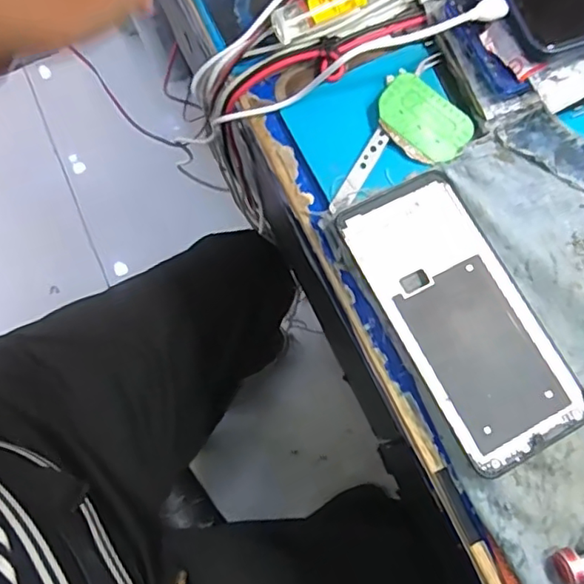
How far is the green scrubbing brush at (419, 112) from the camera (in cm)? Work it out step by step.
Edge pixels: (382, 91), (460, 153)
Real size parallel to the image plane ≈ 6.0 cm
Size in pixels = sqrt((460 - 382)^2 + (153 - 91)^2) = 100 px
Focal length ≈ 580 px
Distance = focal length * real size / size in pixels = 580 * 6.0 / 100 = 34.8 cm
